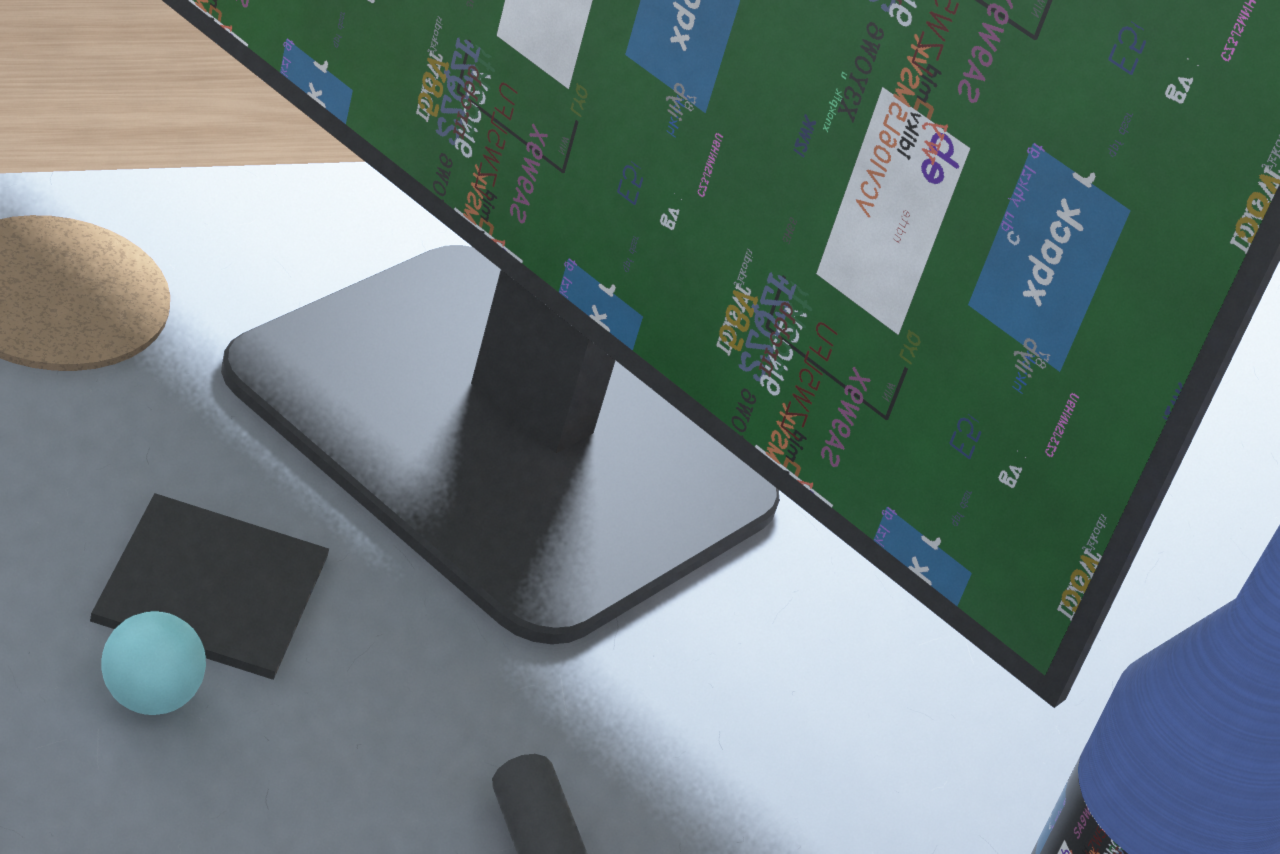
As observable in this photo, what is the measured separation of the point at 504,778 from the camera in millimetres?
1082

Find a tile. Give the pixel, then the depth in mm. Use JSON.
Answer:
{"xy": [215, 582], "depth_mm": 1144}

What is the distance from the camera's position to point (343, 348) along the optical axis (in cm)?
126.6

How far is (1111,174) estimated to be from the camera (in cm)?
97.6

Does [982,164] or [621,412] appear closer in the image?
[982,164]

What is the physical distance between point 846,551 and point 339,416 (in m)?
0.235

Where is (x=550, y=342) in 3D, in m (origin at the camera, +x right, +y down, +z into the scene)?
(-0.039, -0.037, 1.222)

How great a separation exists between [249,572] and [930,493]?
0.929 feet

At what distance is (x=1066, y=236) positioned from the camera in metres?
0.999

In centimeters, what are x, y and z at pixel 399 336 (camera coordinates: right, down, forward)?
(-11.0, -4.1, 128.2)

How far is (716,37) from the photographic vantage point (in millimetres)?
1078

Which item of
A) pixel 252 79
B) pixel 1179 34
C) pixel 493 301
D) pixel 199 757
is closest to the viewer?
pixel 1179 34

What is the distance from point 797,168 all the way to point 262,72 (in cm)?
31.2

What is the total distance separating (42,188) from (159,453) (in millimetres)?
186

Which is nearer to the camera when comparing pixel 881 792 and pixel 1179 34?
pixel 1179 34

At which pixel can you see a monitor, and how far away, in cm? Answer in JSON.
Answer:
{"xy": [783, 278], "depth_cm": 110.0}

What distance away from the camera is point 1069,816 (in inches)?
38.21

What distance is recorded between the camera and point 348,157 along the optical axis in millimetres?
2472

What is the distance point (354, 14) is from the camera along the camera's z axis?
121.5 centimetres
